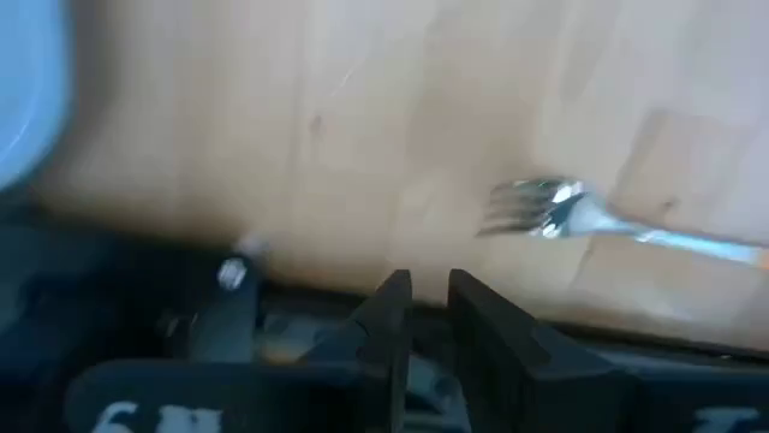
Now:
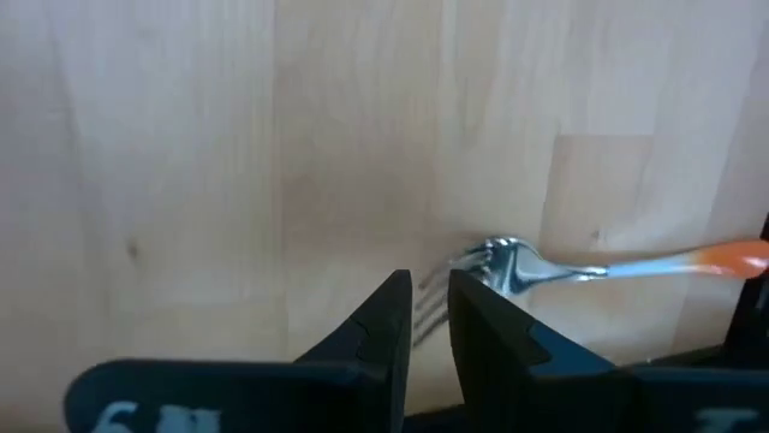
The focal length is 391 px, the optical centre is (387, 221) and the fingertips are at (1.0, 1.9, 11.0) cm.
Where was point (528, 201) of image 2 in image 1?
[608, 158]
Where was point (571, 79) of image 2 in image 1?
[674, 65]
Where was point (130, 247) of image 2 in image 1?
[313, 123]
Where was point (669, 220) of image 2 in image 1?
[750, 211]
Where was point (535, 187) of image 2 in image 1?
[618, 148]
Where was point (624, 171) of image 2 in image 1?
[710, 154]
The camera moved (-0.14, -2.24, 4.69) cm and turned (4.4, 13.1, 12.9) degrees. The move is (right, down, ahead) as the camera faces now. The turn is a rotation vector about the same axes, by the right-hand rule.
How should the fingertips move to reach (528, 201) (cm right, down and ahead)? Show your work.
Match in image 1: (608, 158)
Lens distortion: small
Without the rotation = (608, 158) rotated by (-4.4, -13.1, -12.9) degrees = (487, 159)
Disparity in y = 159 − 201 = -42 px
Pixels from centre = 159 − 221 = -62 px
Depth = (focal length × move down − pixels from centre × move ahead) ÷ disparity = (391 × (-2.24) − (-62) × 4.69) ÷ (-42) = (-875.84 − (-290.78)) ÷ (-42) = -585.06 ÷ (-42) = 13.9 cm
Right of the camera = (x − centre x) × depth ÷ focal length = (528 − 387) × 13.9 ÷ 391 = 5.0 cm
Down from the camera = (y − centre y) × depth ÷ focal length = (201 − 221) × 13.9 ÷ 391 = -0.7 cm
Offset = (right, down, depth) − fingertips = (5.0, -0.7, 13.9) − (1.0, 1.9, 11.0) = (4.0, -2.6, 2.9) cm
Between the fingers? no
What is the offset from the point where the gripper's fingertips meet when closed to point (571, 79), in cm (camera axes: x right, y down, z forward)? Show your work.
Match in image 1: (674, 65)
Lens distortion: small
Without the rotation = (674, 65) rotated by (-4.4, -13.1, -12.9) degrees = (518, 72)
Disparity in x = 518 − 571 = -53 px
Pixels from centre = 518 − 387 = 131 px
Depth = (focal length × move right − pixels from centre × move ahead) ÷ disparity = (391 × (-0.14) − 131 × 4.69) ÷ (-53) = (-54.74 − 614.39) ÷ (-53) = -669.13 ÷ (-53) = 12.6 cm
Right of the camera = (x − centre x) × depth ÷ focal length = (571 − 387) × 12.6 ÷ 391 = 5.9 cm
Down from the camera = (y − centre y) × depth ÷ focal length = (79 − 221) × 12.6 ÷ 391 = -4.6 cm
Offset = (right, down, depth) − fingertips = (5.9, -4.6, 12.6) − (1.0, 1.9, 11.0) = (4.9, -6.5, 1.6) cm
Between the fingers? no
